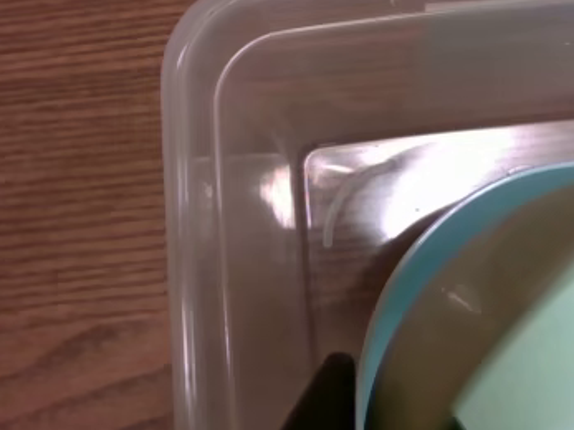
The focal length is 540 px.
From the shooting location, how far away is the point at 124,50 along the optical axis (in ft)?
0.69

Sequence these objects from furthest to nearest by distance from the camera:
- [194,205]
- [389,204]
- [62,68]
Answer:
[62,68], [389,204], [194,205]

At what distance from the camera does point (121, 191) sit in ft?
0.67

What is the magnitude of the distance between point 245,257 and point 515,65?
111 millimetres

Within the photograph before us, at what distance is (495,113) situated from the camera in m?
0.18

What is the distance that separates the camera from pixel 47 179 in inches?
8.25

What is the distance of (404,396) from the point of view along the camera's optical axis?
0.247ft

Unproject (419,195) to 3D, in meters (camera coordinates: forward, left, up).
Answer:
(0.188, -0.048, 0.007)

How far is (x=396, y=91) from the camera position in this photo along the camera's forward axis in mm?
160

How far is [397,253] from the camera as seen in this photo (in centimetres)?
18.8

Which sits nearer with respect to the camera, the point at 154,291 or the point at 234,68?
the point at 234,68

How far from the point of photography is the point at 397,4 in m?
0.10

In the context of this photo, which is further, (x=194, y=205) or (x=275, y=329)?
(x=275, y=329)

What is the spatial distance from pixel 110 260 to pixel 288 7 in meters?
0.13

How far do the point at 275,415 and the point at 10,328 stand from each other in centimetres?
9.8

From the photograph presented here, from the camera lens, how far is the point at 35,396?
20.4 centimetres

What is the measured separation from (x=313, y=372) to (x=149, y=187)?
0.289 feet

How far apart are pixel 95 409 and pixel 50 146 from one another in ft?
0.31

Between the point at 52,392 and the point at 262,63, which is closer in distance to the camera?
the point at 262,63

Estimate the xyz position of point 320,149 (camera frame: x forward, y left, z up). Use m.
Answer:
(0.194, -0.013, 0.024)

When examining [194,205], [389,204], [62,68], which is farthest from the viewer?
[62,68]

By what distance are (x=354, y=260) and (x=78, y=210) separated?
0.10 m

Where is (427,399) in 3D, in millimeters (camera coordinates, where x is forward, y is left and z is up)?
(74, -20, -26)
